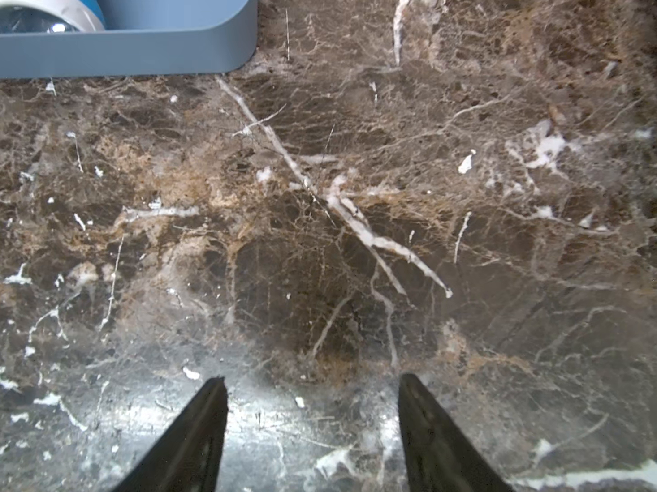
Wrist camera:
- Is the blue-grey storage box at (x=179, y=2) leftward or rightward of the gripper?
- Left
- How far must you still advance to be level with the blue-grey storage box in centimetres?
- Roughly 15.4 cm
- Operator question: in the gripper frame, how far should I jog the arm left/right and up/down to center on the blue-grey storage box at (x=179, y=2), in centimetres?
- 8.1 cm to the left, 11.7 cm up
